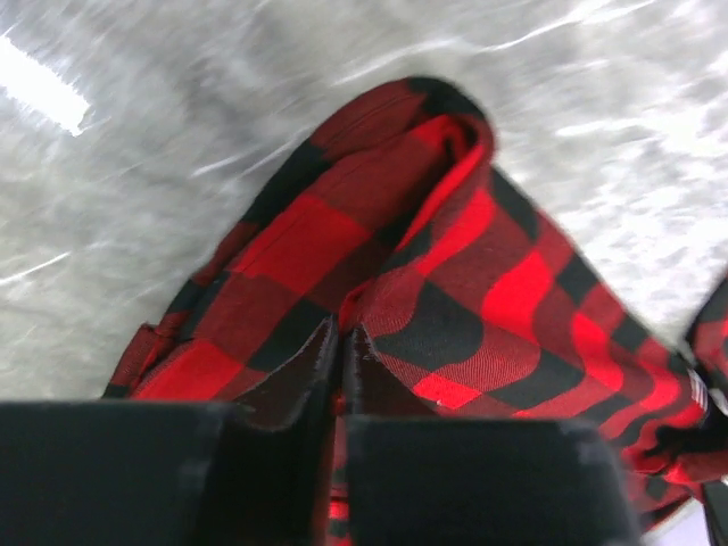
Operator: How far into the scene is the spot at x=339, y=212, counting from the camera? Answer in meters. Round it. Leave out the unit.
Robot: 0.17
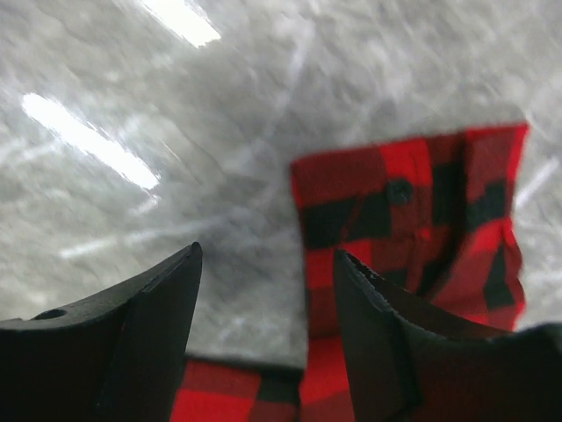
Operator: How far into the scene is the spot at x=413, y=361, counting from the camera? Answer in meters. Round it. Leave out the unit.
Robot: 0.06
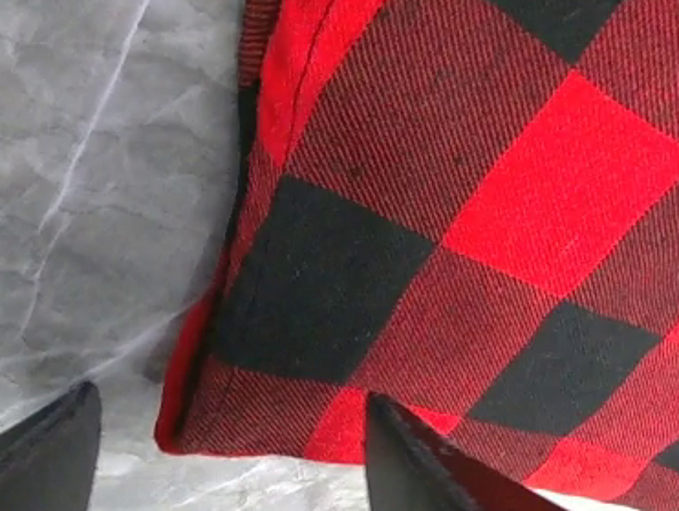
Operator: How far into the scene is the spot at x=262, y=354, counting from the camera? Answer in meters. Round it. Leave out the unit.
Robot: 0.15
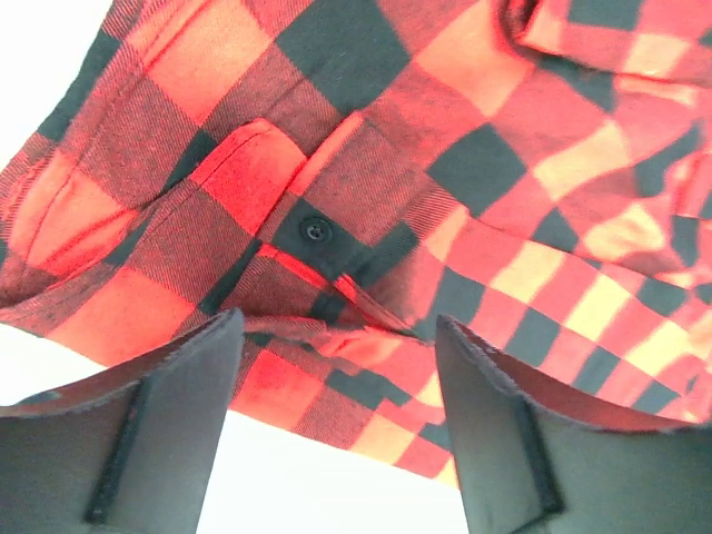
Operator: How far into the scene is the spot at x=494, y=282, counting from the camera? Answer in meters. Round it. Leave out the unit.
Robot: 0.23
